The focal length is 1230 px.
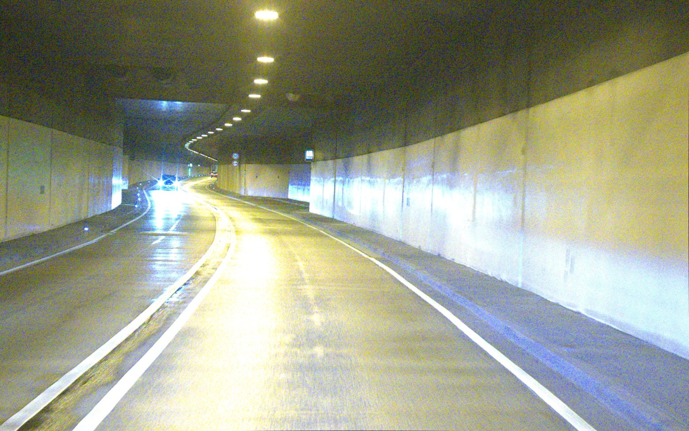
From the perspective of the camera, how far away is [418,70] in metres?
33.7

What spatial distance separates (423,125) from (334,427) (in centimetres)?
2512

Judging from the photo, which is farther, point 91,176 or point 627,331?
point 91,176

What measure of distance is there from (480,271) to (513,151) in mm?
2135

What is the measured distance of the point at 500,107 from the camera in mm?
21126

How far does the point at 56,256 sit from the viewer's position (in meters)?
26.1

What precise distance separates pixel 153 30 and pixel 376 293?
40.2 feet

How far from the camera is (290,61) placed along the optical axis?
34.0 meters

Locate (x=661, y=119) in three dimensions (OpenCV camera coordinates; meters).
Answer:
(3.04, -0.87, 11.69)

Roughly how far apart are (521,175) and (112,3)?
8603mm

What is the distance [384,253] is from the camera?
89.4ft

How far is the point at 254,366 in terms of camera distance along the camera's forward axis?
10.6m

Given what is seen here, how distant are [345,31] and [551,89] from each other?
10661 millimetres

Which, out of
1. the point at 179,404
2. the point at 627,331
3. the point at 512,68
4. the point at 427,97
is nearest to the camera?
the point at 179,404

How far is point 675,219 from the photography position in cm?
1125

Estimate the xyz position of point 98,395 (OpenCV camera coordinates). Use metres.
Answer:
(-1.80, 1.35, 9.07)

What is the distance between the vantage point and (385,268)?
22.9 meters

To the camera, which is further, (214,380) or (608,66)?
(608,66)

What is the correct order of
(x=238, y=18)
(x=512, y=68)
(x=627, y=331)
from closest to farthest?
(x=627, y=331) → (x=512, y=68) → (x=238, y=18)

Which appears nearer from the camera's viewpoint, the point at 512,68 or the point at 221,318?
the point at 221,318

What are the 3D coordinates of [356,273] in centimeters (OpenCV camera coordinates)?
(25, 108, 2133)

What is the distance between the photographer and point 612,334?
1184 centimetres

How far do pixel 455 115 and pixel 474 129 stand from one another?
274 cm
